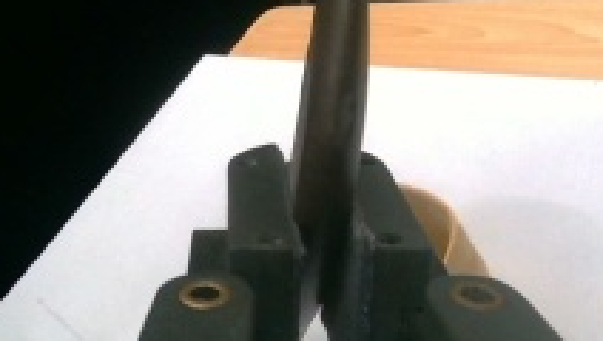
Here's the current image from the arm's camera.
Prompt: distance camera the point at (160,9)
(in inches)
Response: Approx. 49.7 inches.

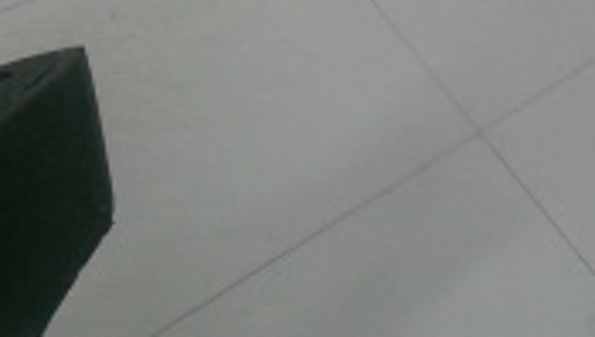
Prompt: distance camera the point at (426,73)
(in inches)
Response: Approx. 8.1 inches.

